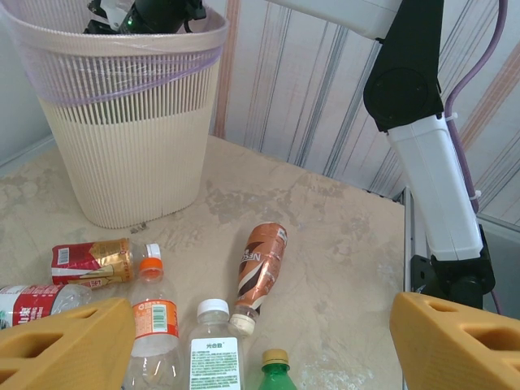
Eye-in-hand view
<question>If I widen the canvas only on the side opposite where the wastebasket lies relative to the gripper, do I extend the right or left edge?</question>
<answer>right</answer>
<question>Measuring the wastebasket's sideways offset from the gripper along the camera's left-to-right axis, is it positive or negative?</question>
<answer>negative</answer>
